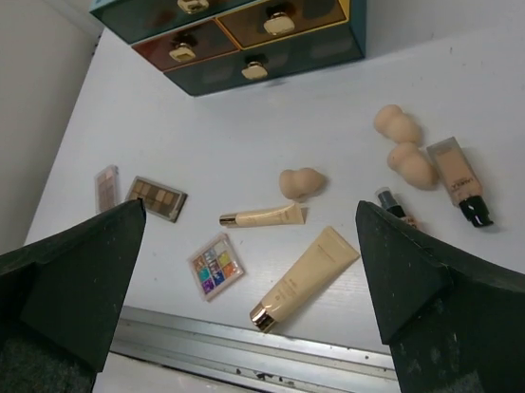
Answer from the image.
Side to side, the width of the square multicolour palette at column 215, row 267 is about seven centimetres.
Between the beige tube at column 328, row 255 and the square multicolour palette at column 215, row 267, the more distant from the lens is the square multicolour palette.
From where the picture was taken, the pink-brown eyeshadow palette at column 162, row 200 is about sixty-three centimetres away.
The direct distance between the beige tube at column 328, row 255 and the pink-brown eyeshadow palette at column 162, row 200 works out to thirty-one centimetres.
